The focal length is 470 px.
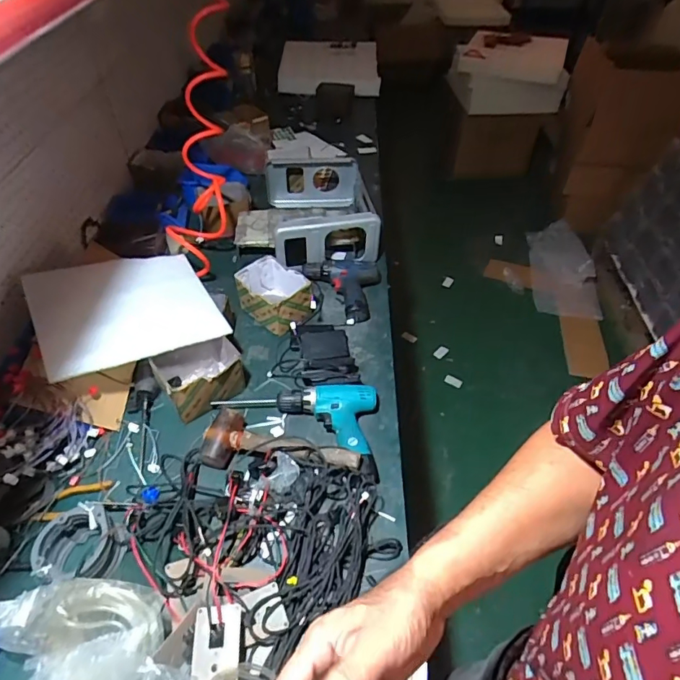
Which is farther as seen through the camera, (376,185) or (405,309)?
(405,309)

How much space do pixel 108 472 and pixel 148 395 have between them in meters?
0.15

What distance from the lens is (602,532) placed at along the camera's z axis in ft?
1.01

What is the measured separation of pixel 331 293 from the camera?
1138 mm

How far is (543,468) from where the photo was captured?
0.40 meters

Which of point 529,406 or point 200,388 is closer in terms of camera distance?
point 200,388

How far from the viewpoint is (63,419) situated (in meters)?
0.78

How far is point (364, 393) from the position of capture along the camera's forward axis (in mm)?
887

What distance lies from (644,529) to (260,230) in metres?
1.07

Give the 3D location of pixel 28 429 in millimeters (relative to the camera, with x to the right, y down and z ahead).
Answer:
(-525, 150, 792)

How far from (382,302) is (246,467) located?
1.672ft

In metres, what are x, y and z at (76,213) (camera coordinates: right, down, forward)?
(-0.632, -0.303, 1.126)

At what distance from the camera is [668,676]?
211 millimetres

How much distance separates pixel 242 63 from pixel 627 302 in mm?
1993

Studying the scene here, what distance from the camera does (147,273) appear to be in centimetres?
98.6

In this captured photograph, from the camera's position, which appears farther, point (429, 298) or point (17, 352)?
point (429, 298)

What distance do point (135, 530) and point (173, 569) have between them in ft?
0.31

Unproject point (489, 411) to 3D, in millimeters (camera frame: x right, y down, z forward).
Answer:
(570, 272, 1797)

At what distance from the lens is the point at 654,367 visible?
32.1 centimetres

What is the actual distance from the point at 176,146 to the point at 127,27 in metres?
0.30

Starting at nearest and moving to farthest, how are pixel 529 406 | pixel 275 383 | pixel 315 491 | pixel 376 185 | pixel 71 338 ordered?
1. pixel 315 491
2. pixel 71 338
3. pixel 275 383
4. pixel 376 185
5. pixel 529 406

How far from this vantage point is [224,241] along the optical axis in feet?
4.20

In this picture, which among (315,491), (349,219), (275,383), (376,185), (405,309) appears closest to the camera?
(315,491)
